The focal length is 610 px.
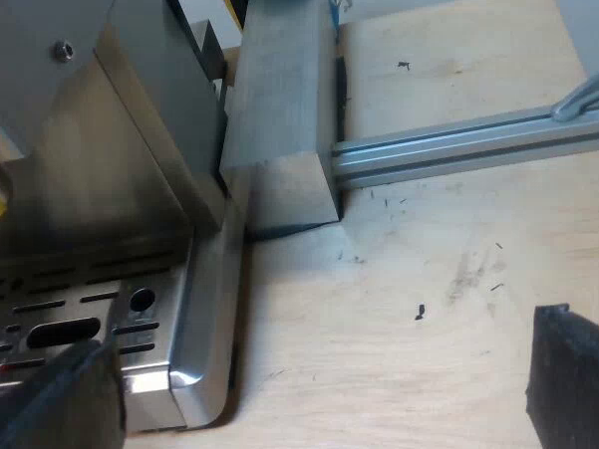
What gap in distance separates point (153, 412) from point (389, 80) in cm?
38.7

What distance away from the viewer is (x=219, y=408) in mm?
395

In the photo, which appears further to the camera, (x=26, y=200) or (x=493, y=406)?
(x=26, y=200)

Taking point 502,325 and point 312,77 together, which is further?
point 312,77

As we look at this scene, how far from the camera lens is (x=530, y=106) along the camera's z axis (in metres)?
0.53

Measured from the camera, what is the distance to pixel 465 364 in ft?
1.27

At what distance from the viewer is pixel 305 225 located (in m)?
0.50

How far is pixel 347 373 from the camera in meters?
0.41

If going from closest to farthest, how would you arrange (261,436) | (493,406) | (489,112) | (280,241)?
1. (493,406)
2. (261,436)
3. (280,241)
4. (489,112)

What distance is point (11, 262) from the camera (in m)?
0.48

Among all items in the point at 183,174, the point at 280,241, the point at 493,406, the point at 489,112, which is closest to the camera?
the point at 493,406

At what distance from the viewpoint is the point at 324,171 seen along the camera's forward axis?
0.47m

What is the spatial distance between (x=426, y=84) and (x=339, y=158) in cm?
14.3

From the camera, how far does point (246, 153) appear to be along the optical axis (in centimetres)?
46.2

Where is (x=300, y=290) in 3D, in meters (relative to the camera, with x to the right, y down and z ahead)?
(0.001, 0.050, 0.464)

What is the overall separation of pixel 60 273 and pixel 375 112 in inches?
12.28

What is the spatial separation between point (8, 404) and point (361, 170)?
1.445ft

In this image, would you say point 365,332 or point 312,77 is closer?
point 365,332

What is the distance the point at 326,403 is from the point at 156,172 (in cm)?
19.2

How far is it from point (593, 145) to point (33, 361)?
17.27 inches

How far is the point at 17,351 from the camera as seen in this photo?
41.9 centimetres

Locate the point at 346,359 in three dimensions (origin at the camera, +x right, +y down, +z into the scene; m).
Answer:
(0.032, 0.093, 0.414)

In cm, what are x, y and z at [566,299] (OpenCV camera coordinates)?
(17.6, 4.9, 40.1)
